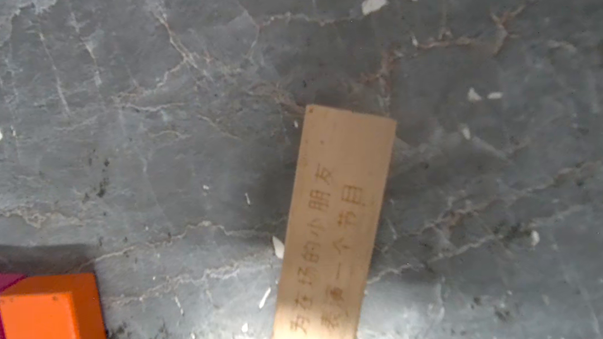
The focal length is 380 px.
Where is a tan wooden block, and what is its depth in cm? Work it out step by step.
Pixel: (345, 149)
Edges: (286, 237), (372, 252)
Span in pixels = √((372 − 286)² + (252 − 237)²) = 87 px
True span ≈ 2.4 cm
Depth = focal length × true span / span in pixels = 380 × 2.4 / 87 = 10.5 cm
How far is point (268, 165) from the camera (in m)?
0.120
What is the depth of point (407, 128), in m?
0.112
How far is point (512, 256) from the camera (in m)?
0.112
